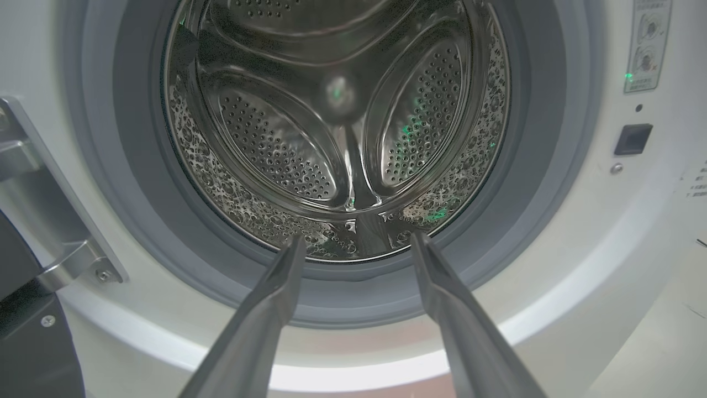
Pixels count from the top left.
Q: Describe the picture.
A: A gripper's two grey fingers point into the open door of a white front-loading washing machine with an empty metal drum.
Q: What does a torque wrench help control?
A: How tightly a bolt is turned
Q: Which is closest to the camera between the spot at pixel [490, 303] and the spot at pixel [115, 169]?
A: the spot at pixel [115, 169]
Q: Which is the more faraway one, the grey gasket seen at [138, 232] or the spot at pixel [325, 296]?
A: the spot at pixel [325, 296]
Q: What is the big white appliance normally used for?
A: Washing clothes
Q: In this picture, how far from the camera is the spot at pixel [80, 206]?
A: around 15.8 centimetres
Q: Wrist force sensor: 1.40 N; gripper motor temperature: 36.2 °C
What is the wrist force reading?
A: 1.40 N
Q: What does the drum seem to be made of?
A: It seems to be made of shiny stainless steel.
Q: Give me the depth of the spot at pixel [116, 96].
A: around 13.4 centimetres
